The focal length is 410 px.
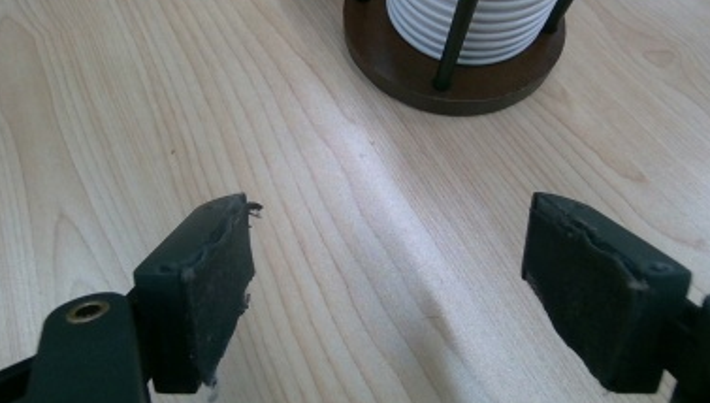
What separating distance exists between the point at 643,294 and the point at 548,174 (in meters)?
0.119

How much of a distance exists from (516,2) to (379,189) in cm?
8.9

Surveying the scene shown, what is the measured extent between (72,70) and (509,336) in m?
0.230

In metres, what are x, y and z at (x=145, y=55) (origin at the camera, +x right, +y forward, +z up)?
(-0.104, 0.200, 0.072)

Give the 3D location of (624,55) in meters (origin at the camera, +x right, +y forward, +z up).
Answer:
(0.134, 0.201, 0.073)

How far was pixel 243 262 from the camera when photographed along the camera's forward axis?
0.094 metres

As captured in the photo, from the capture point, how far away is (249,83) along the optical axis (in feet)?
0.635

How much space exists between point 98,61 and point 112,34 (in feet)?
0.057

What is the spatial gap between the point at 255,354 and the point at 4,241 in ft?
0.371

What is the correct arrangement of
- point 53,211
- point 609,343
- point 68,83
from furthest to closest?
point 68,83 > point 53,211 > point 609,343

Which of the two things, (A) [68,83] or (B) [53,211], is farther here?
(A) [68,83]

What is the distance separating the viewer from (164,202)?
17.0cm

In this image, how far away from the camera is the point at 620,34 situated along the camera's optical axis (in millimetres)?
207

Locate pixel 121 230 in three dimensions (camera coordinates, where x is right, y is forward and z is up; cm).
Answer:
(-9.5, 16.5, -1.2)

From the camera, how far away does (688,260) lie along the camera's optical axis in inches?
6.28

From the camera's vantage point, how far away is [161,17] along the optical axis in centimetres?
21.0

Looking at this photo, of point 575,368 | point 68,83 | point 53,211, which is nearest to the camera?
point 575,368

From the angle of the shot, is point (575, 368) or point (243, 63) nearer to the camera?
point (575, 368)

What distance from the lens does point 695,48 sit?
0.204m

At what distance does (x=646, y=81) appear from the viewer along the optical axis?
7.69 inches

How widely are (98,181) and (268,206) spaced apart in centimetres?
7.5

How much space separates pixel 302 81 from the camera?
0.194m

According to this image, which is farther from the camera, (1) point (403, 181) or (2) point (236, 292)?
(1) point (403, 181)
